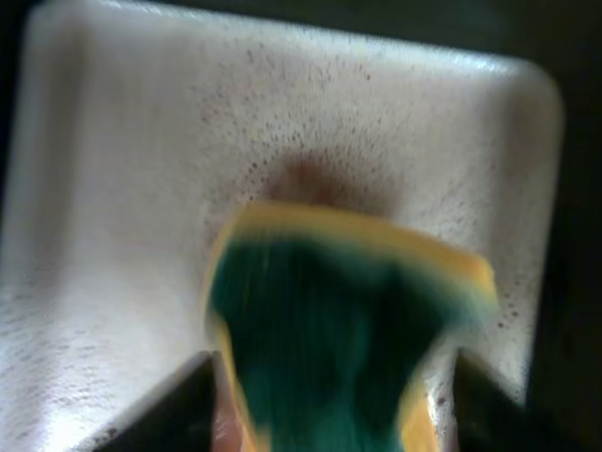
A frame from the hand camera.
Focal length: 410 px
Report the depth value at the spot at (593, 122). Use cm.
12.0 centimetres
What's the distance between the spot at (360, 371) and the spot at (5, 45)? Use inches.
5.6 inches
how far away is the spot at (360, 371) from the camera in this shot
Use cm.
10.1 centimetres
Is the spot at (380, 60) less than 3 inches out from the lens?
nope
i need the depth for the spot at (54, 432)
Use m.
0.137 metres
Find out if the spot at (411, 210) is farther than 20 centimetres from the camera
nope
